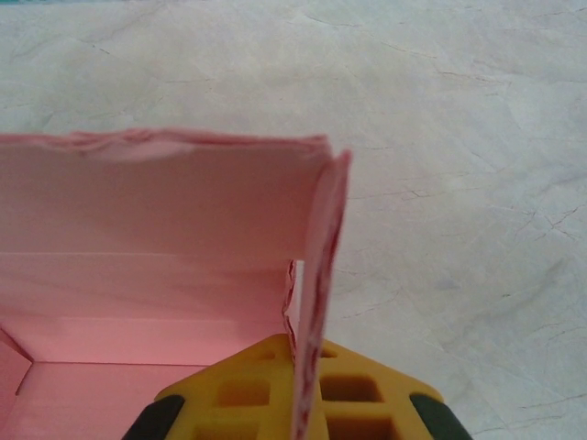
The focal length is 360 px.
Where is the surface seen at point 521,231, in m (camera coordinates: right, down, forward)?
(0.145, 0.006, 0.224)

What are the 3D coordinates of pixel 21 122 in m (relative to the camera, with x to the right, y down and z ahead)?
(-0.188, -0.069, 0.251)

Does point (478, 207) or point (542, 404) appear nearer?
point (542, 404)

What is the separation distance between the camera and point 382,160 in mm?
242

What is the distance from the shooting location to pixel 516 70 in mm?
275

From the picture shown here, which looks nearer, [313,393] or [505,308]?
[313,393]

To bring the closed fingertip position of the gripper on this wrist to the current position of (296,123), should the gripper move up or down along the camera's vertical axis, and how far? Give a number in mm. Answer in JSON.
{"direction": "up", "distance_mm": 104}

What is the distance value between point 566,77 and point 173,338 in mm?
328

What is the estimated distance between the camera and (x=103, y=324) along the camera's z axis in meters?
0.143

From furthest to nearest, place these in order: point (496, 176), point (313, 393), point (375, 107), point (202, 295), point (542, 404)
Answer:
point (375, 107)
point (496, 176)
point (542, 404)
point (202, 295)
point (313, 393)

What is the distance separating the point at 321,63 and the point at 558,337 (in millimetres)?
236

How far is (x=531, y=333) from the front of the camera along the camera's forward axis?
0.200m

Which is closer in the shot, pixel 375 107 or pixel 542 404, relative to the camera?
pixel 542 404

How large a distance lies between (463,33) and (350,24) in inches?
3.60

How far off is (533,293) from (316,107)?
0.181m

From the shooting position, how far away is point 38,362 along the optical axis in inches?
7.26

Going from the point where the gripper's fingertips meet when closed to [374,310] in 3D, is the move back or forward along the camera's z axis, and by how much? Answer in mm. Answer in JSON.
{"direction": "forward", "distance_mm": 111}

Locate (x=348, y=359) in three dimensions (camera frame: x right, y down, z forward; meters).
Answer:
(0.013, 0.029, 0.076)

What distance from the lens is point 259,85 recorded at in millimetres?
265

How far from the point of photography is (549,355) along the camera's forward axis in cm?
19.6

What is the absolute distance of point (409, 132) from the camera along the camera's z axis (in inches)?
9.89

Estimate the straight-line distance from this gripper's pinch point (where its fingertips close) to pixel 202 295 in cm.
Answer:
4.0

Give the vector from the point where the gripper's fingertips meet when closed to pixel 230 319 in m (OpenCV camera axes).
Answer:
(-0.023, 0.002, 0.041)

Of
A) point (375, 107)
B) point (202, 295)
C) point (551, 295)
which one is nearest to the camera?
point (202, 295)

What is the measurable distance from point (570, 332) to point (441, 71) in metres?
0.196

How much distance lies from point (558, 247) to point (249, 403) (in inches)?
9.03

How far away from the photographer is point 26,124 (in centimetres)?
25.0
